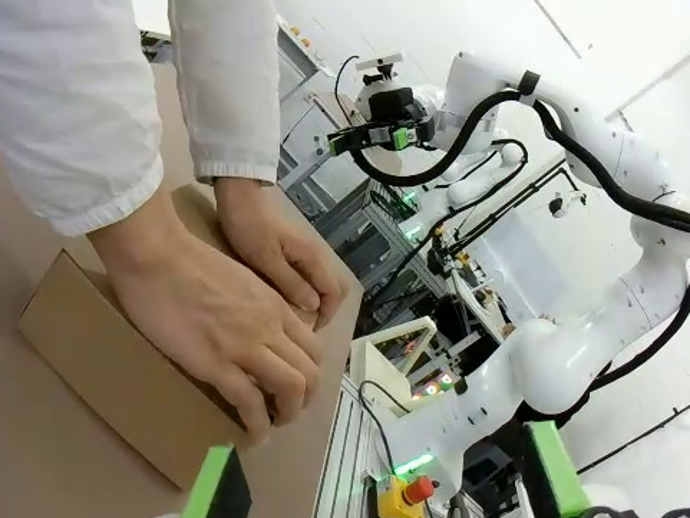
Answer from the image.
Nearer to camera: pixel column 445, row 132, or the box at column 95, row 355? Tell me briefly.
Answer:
The box at column 95, row 355 is closer to the camera.
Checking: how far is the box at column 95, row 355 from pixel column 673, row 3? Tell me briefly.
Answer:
Around 471.6 centimetres.
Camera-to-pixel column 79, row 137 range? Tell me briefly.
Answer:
Its depth is about 24.8 centimetres.
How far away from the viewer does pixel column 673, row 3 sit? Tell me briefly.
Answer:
The depth is 334.1 centimetres.
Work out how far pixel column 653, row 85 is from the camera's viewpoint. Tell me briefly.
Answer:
Looks like 363.8 centimetres.
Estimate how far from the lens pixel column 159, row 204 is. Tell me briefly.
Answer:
Pixel column 159, row 204 sits about 30.1 centimetres away.
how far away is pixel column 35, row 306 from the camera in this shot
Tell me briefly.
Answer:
Approximately 31.6 centimetres.
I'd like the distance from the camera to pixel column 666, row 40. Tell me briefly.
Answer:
Approximately 347.7 centimetres.
